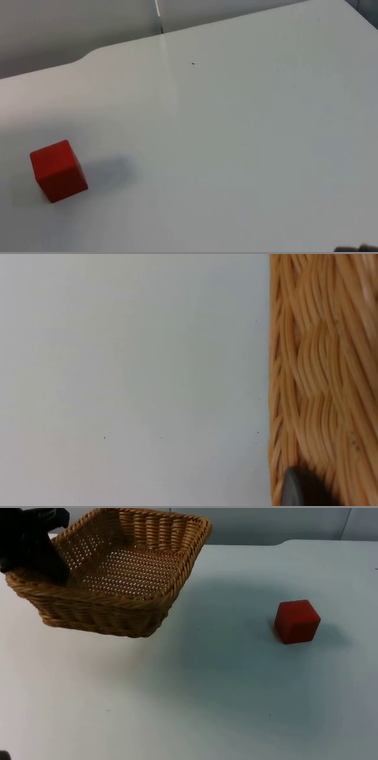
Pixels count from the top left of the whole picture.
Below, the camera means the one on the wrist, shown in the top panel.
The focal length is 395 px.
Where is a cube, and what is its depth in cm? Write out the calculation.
Pixel: (59, 171)
Edges: (47, 146), (67, 197)
Size in pixels = sqrt((67 - 47)**2 + (197 - 146)**2) = 55 px
Physical size ~ 6.9 cm
Depth = focal length * physical size / size in pixels = 395 * 6.9 / 55 = 49.6 cm
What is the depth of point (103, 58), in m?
0.72
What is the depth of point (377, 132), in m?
0.54
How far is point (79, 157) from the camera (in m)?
0.56
